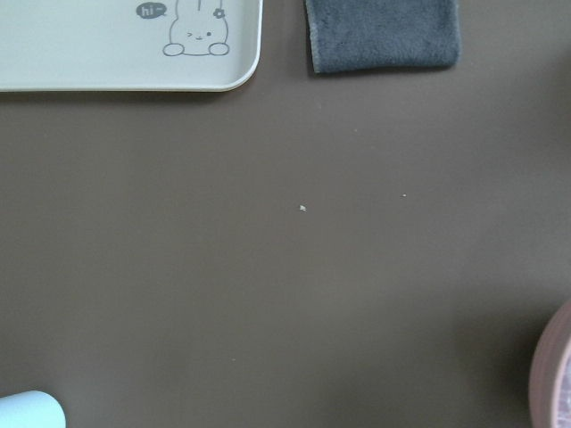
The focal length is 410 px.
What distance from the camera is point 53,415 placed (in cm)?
32.7

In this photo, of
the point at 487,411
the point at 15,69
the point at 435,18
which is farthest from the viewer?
the point at 15,69

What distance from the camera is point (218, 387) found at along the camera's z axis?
1.101 ft

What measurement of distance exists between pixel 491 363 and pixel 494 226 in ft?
0.35

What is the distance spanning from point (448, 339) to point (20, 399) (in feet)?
1.10

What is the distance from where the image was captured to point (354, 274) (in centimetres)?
33.5

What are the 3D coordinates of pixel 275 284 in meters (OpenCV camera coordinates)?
(-0.009, 0.060, 0.340)

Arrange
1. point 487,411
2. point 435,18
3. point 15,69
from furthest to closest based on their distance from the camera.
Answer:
point 15,69 > point 435,18 > point 487,411

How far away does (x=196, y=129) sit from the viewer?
36.1 centimetres

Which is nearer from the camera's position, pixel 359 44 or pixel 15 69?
pixel 359 44

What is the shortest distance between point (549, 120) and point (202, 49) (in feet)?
0.98

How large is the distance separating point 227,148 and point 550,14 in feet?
0.97

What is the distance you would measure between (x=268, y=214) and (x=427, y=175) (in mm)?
136

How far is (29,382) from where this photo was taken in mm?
350

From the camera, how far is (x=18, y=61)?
0.38 m

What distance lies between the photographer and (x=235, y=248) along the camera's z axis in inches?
13.65

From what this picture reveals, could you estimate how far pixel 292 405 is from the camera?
329 mm

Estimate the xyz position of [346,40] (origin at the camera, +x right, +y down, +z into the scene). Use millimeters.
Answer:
(50, -143, 342)

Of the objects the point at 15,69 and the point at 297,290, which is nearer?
the point at 297,290

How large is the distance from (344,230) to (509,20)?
0.739ft

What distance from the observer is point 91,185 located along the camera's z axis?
364 millimetres

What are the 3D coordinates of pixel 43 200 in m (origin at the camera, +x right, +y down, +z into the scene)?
(-0.217, -0.011, 0.367)
